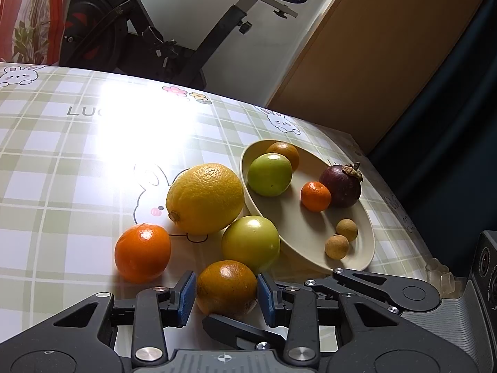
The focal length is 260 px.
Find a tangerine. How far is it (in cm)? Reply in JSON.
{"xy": [143, 253], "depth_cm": 15.5}
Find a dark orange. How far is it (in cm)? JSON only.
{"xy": [227, 287], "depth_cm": 14.5}
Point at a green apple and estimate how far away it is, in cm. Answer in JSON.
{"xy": [250, 244], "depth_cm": 18.7}
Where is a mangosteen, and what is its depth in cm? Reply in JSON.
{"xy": [340, 187], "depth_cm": 29.5}
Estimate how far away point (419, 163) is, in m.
0.514
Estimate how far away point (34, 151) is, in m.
0.193
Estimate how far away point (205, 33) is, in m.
1.018
